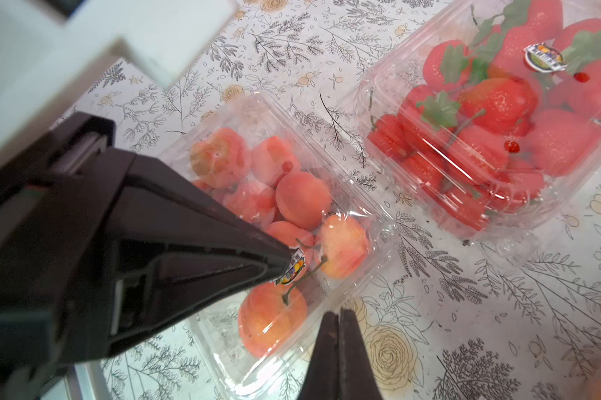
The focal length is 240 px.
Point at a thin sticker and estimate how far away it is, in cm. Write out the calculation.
Location: (543, 57)
Edges: (525, 60), (562, 56)
Span in the image = sqrt((562 - 525)^2 + (60 - 56)^2) = 37 px
Real span ≈ 2.1 cm
Depth = focal length * real span / span in the image = 240 * 2.1 / 37 = 13.6 cm
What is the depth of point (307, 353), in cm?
18.5
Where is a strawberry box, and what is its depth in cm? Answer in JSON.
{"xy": [502, 105], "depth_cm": 17.0}
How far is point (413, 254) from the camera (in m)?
0.202
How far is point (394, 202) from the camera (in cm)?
22.1
